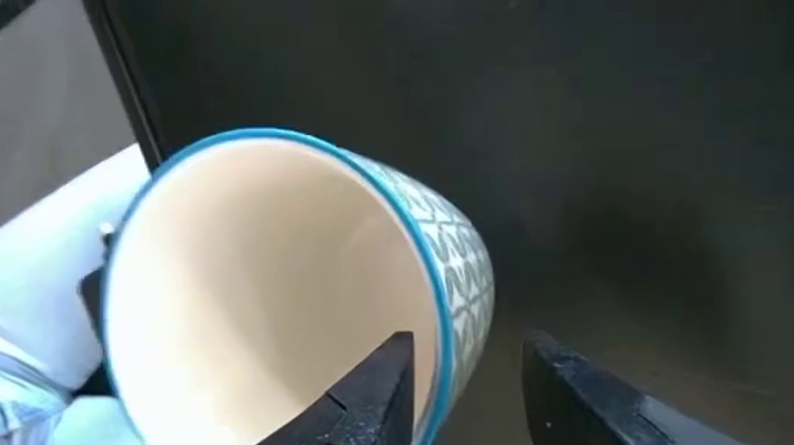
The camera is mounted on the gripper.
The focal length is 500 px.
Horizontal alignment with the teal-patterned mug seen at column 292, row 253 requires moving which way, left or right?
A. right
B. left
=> B
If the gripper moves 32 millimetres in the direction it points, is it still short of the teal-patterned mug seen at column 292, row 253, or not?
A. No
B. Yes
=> B
